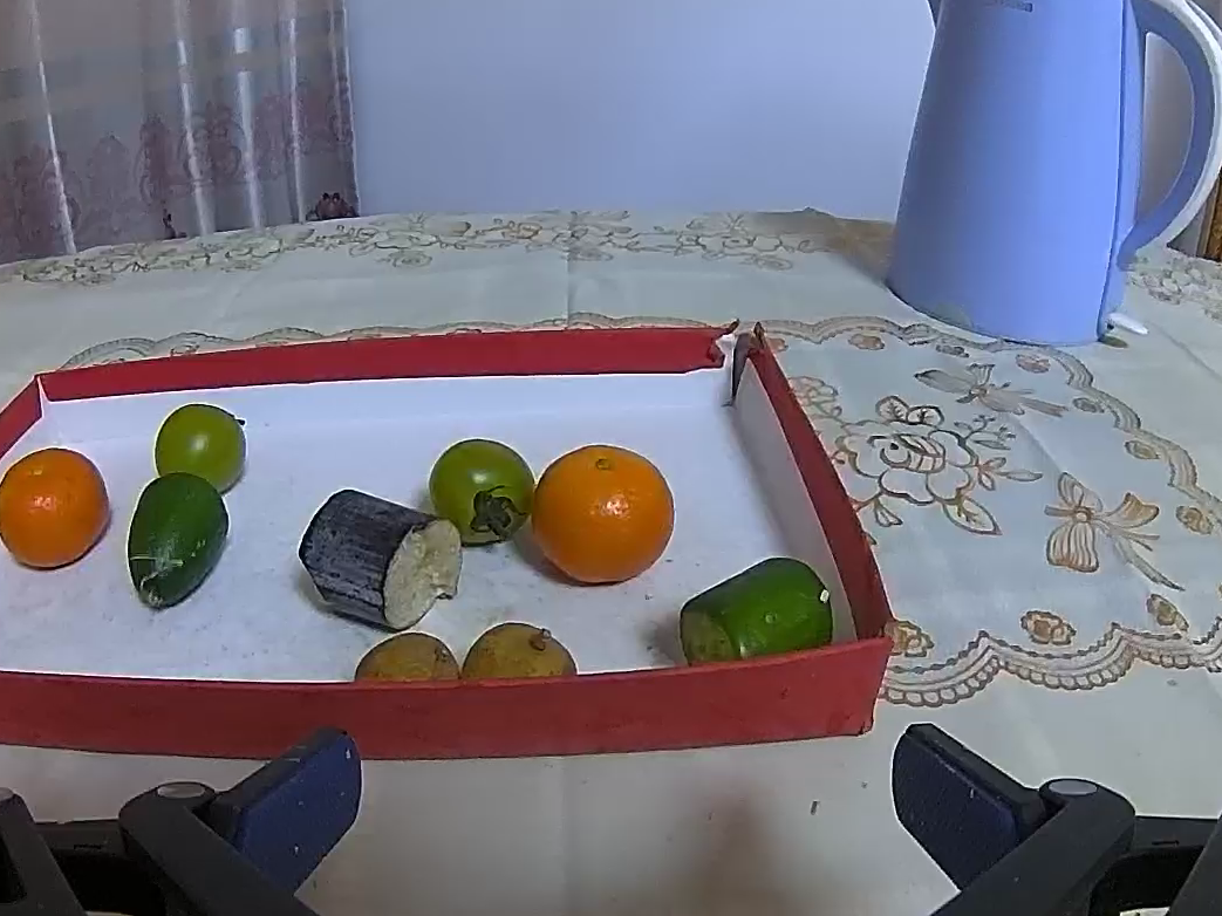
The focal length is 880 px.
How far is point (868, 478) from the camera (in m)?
0.328
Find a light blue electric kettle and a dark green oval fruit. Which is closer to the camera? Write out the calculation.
Light blue electric kettle: pixel (1023, 231), depth ≈ 43.9 cm
Dark green oval fruit: pixel (776, 606), depth ≈ 21.3 cm
Depths: 21.3 < 43.9
Closer: dark green oval fruit
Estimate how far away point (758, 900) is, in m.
0.179
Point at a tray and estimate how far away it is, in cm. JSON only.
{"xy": [307, 400], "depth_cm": 33.7}
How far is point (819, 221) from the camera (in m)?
0.636
